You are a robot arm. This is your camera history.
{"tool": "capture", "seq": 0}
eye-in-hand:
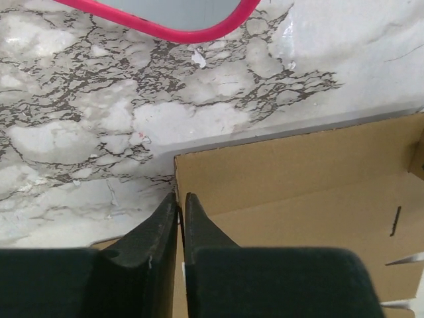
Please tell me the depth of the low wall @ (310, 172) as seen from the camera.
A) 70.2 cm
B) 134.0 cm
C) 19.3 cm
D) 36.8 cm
C)
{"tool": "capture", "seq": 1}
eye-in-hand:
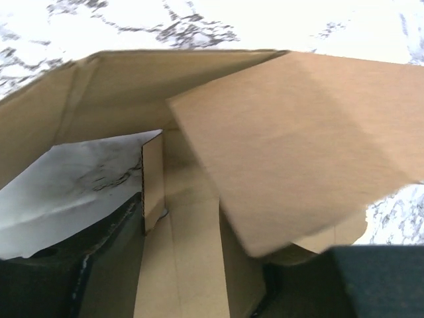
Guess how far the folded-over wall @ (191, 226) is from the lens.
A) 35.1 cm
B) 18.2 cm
B)
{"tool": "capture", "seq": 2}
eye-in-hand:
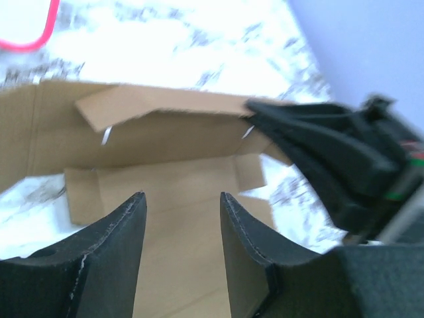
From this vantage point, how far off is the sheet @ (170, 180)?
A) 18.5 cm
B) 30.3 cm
B)
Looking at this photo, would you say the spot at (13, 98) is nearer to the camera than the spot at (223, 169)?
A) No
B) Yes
B)
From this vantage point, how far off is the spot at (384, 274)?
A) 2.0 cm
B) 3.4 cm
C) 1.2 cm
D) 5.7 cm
B)
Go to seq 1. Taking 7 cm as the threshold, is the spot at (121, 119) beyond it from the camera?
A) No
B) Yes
B)
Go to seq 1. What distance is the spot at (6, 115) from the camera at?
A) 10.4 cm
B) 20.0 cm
A)
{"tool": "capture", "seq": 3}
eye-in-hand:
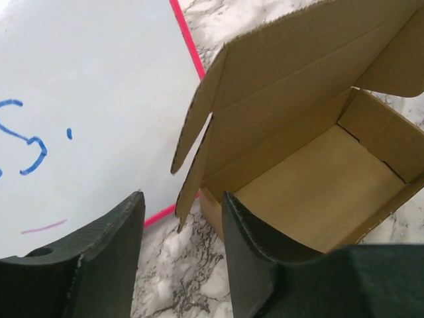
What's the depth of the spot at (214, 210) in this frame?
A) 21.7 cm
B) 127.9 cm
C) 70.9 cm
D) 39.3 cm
A)
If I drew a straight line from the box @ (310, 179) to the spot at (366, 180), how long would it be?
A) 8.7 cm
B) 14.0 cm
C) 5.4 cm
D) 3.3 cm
C)
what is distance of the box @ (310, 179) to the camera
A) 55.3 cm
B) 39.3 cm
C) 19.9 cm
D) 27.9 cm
D)
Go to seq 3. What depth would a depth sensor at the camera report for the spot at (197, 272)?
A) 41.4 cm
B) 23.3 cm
B)
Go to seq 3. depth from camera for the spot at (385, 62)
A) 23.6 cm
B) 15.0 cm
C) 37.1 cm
A)
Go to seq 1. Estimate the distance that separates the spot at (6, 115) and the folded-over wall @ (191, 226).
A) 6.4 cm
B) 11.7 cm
B)
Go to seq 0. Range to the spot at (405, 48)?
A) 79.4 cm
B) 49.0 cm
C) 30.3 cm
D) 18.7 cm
D)
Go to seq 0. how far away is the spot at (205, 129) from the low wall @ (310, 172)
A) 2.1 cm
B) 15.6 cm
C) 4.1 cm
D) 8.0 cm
D)
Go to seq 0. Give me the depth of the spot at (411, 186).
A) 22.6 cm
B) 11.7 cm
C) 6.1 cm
A)
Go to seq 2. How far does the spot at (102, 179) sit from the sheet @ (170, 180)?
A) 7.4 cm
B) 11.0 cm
A)
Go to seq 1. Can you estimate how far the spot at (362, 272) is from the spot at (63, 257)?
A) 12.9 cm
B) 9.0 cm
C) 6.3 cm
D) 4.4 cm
C)
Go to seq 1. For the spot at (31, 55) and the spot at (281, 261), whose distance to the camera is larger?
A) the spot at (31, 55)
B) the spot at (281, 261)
A)
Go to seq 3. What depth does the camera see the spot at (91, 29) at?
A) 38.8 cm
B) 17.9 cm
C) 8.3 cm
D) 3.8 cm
B)
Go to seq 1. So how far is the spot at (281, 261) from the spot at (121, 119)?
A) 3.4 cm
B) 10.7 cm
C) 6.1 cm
B)
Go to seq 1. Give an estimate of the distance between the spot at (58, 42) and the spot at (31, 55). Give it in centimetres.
1.4 cm
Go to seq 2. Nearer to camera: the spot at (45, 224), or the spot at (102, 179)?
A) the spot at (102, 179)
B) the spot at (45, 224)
B)
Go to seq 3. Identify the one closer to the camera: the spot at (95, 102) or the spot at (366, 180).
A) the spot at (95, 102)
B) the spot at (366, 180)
A)
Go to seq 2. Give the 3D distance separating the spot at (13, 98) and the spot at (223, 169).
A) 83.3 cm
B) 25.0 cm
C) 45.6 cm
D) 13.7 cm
B)
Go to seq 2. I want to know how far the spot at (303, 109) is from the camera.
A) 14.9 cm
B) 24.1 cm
B)
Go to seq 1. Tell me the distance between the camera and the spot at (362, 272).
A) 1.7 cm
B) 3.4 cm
B)
